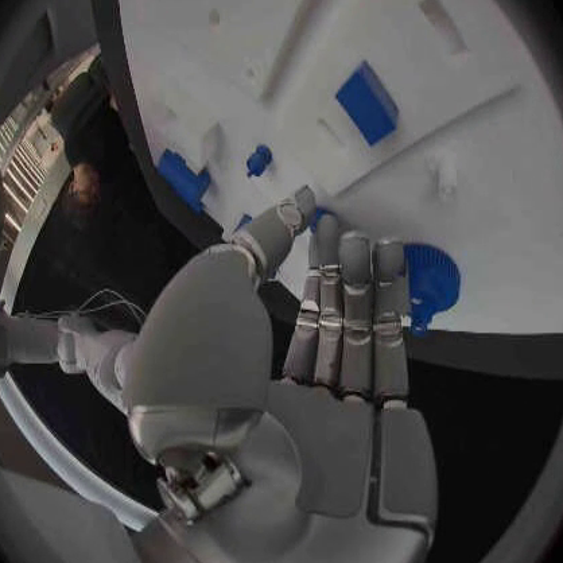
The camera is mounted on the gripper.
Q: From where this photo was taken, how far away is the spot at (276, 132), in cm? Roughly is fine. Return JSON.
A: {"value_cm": 11}
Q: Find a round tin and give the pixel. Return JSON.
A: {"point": null}
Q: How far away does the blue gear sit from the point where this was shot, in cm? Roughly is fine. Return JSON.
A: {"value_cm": 10}
